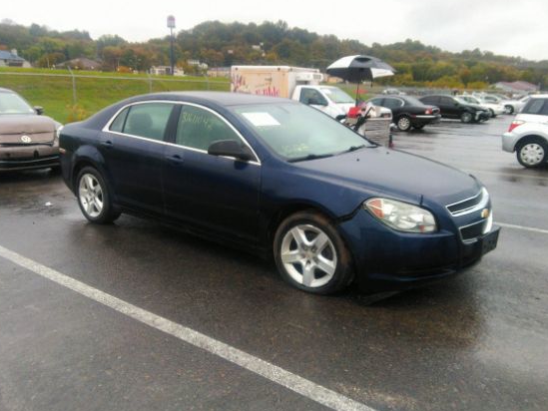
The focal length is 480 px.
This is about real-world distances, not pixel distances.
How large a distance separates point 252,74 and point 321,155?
599 inches

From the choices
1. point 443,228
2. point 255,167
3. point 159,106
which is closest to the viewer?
point 443,228

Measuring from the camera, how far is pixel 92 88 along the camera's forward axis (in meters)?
35.7

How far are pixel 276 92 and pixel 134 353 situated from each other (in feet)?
52.1

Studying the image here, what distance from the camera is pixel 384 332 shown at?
3314 mm

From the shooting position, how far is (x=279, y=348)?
310cm

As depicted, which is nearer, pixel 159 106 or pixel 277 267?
pixel 277 267

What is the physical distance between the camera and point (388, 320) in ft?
11.4

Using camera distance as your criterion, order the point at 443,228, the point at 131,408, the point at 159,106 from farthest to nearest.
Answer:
the point at 159,106
the point at 443,228
the point at 131,408

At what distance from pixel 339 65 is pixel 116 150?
35.2 ft

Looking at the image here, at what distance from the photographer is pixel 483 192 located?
4.11 meters

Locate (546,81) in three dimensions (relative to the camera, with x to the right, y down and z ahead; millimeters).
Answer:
(42403, -19338, 75546)

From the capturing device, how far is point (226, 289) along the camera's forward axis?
13.0ft

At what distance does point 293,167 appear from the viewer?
393 centimetres

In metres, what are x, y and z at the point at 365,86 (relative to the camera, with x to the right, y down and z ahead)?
(9.50, -12.34, 50.17)

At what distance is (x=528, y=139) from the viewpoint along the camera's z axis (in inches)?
413

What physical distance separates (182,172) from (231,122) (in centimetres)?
69

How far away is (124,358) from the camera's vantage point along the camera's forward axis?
2.97m

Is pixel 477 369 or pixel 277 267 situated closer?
pixel 477 369

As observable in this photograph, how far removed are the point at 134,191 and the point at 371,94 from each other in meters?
40.3

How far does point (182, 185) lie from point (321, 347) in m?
2.20

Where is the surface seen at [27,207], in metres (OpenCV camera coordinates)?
(-3.31, 0.03, 6.49)

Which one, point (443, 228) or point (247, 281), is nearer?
point (443, 228)
